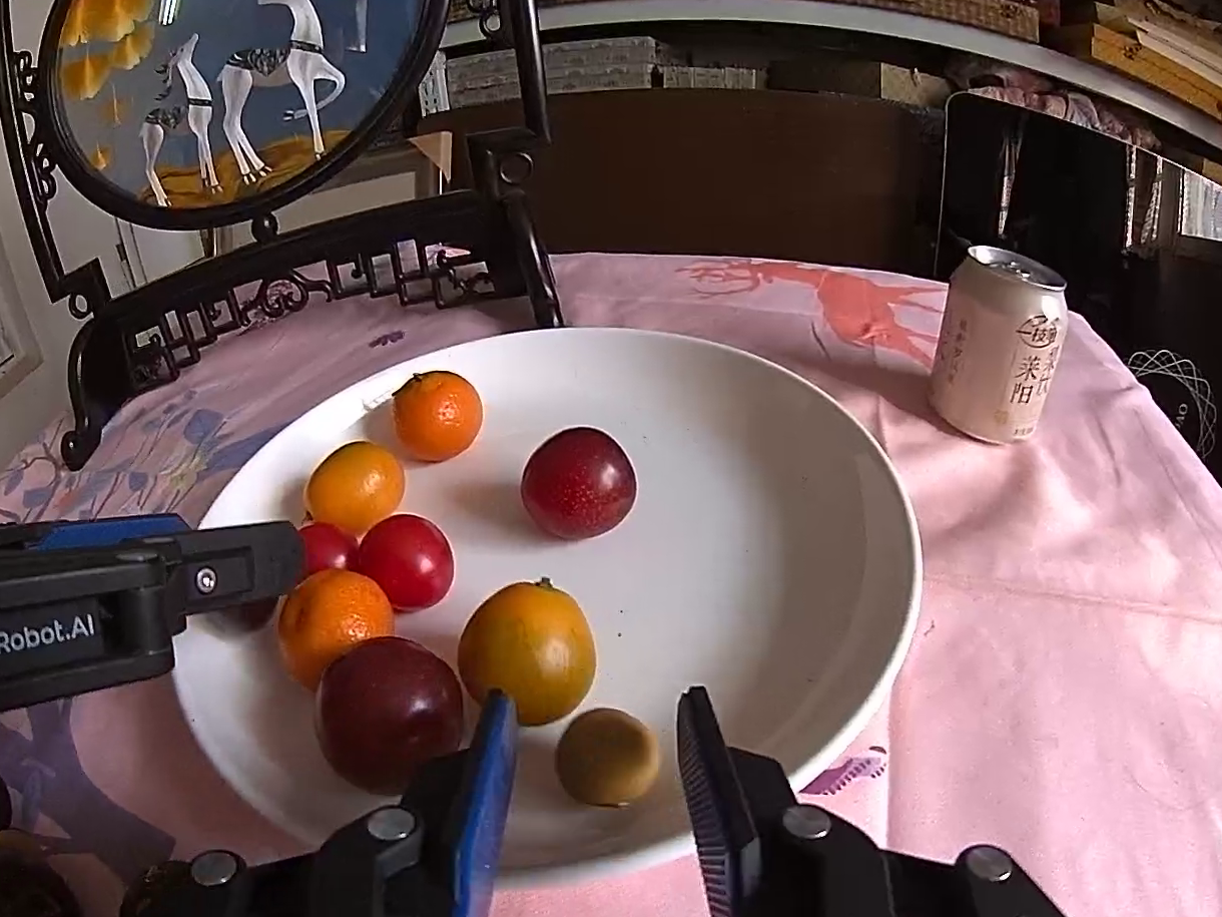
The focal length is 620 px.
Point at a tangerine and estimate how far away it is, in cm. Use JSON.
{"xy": [435, 405], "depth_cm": 24.3}
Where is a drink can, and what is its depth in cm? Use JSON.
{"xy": [1002, 338], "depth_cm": 22.7}
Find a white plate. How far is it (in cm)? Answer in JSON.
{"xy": [762, 568], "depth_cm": 20.5}
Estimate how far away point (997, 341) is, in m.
0.23
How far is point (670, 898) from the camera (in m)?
0.13
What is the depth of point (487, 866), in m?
0.08
